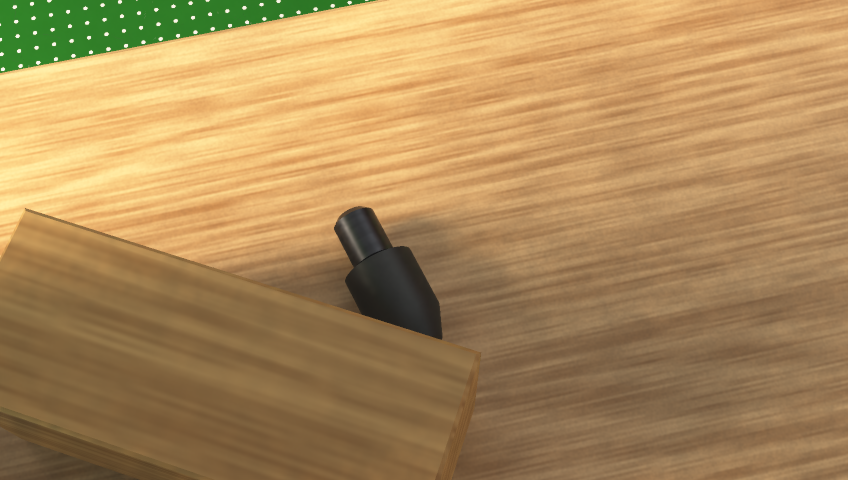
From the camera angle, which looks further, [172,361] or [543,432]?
[543,432]

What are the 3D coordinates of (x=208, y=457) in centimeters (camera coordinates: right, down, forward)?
(-3.8, 3.8, 19.6)

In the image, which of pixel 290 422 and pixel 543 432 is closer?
pixel 290 422

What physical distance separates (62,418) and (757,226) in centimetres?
15.8

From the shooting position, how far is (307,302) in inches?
8.12

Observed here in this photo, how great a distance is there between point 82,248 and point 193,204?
56 mm

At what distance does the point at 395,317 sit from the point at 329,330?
0.04 m

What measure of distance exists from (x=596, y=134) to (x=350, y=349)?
98mm

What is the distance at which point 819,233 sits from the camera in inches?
10.24

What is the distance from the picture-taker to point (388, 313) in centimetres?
23.8

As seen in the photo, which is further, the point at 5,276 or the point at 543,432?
the point at 543,432

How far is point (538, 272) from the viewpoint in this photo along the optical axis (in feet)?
0.84

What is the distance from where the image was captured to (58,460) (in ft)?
0.80

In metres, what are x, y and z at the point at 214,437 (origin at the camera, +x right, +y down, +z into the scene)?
(-0.037, 0.035, 0.197)

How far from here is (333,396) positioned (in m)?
0.20

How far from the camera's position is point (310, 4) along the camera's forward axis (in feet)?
3.77

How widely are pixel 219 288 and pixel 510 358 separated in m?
0.07

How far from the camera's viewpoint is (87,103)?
27.5 cm

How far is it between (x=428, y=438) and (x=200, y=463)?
0.04m

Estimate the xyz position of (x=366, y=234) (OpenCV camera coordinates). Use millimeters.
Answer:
(-13, -1, 247)

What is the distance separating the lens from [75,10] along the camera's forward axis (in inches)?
45.24
